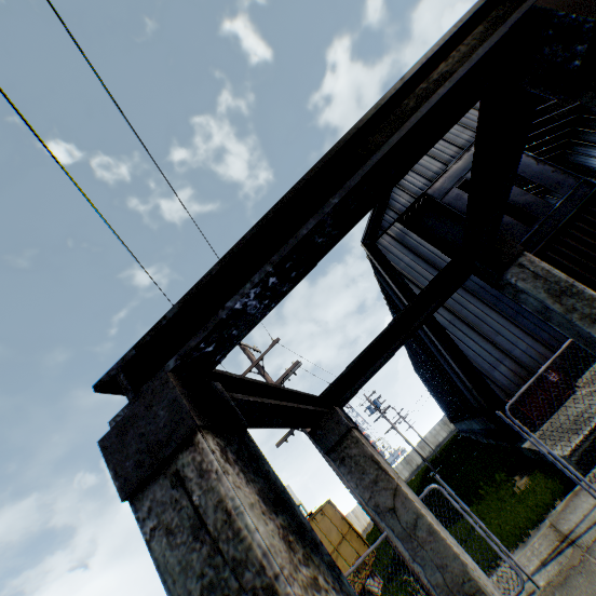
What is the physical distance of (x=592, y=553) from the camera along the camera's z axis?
5.60m

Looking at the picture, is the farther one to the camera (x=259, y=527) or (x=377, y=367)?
(x=377, y=367)

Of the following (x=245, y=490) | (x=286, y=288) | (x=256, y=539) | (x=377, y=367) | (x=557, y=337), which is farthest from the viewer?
(x=557, y=337)

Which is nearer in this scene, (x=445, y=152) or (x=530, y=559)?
(x=530, y=559)

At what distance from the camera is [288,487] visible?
56.2 metres

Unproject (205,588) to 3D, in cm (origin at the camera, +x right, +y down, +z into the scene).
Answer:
(-24, 76, 94)

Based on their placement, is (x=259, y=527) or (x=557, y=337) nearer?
(x=259, y=527)

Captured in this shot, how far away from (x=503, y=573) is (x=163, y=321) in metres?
9.87

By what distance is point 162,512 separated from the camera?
41.4 inches

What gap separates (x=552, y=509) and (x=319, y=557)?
34.8 feet

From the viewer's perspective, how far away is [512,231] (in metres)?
16.1

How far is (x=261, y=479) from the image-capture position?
1.15 meters

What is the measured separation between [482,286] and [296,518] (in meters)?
17.2

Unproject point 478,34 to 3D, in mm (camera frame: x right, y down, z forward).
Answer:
(714, -1043, 1300)

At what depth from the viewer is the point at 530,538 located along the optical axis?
7.78m

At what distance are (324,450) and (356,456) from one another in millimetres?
277

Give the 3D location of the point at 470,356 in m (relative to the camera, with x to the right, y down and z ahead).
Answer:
(7.64, 2.55, 15.19)

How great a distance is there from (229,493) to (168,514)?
0.20 m

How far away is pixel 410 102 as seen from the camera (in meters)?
1.31

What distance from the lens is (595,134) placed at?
2874cm

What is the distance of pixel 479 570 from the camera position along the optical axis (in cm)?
255

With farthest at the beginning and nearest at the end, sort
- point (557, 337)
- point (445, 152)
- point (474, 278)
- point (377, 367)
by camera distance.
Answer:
point (445, 152)
point (474, 278)
point (557, 337)
point (377, 367)

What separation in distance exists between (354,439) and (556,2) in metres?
2.88
